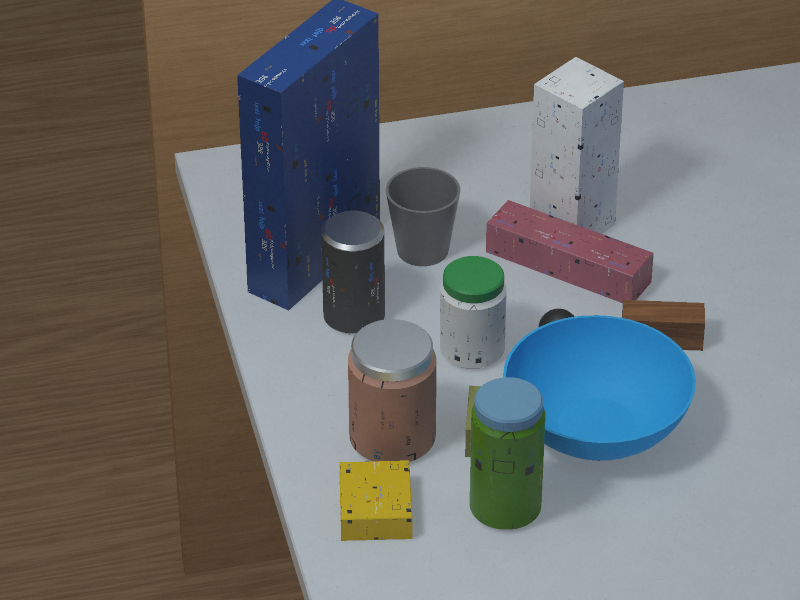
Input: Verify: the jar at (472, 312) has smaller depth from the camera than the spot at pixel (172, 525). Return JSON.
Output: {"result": true}
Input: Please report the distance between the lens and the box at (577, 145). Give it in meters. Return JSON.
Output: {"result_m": 2.96}
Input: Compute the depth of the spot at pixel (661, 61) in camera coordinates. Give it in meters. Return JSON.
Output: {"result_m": 3.41}
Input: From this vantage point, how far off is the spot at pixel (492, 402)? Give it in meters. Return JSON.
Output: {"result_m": 2.65}
